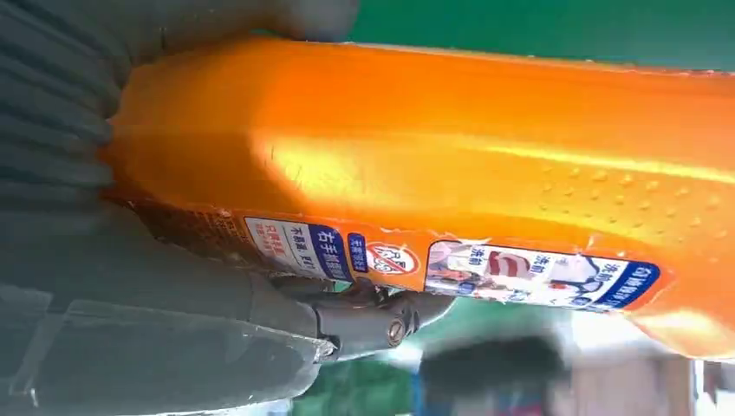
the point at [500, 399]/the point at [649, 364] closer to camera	The point at [500, 399]
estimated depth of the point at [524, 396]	68.6cm
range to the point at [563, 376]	67.4cm
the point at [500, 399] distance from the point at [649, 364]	87.4cm
